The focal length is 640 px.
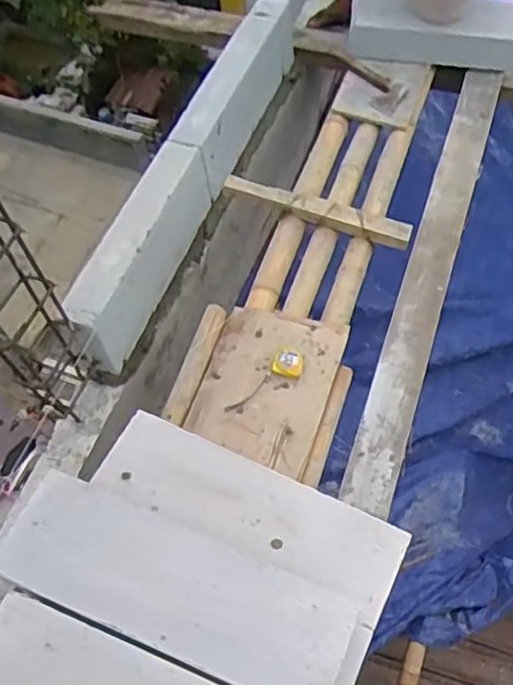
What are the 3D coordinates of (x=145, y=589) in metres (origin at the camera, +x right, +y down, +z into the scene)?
(-0.178, 0.398, 0.996)

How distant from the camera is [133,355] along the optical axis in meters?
1.561

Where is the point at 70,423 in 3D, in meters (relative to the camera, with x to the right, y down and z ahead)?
(-0.413, 0.188, 1.458)

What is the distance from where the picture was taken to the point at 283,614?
976 mm

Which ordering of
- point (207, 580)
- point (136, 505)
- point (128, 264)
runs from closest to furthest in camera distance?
point (207, 580) → point (136, 505) → point (128, 264)

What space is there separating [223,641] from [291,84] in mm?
1712

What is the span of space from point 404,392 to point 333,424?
17.3cm

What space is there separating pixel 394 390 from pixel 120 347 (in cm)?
63.7

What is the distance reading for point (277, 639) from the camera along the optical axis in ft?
3.145

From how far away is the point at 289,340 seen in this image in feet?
4.756

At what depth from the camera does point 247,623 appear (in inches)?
38.19

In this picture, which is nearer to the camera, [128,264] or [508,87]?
[128,264]

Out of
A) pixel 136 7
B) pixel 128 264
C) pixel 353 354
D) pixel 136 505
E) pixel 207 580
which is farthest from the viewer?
pixel 353 354

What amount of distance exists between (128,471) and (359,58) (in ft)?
4.564

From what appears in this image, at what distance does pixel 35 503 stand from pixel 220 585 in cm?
33.2

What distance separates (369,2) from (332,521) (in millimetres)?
1483

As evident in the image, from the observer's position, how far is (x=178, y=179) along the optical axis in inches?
64.27

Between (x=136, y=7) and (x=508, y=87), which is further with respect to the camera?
(x=136, y=7)

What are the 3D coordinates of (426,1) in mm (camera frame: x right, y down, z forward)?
(472, -916, 1854)

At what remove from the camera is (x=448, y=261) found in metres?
1.577

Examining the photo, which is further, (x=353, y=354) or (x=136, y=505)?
(x=353, y=354)

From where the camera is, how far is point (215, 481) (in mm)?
1175

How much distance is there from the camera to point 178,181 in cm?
163.5
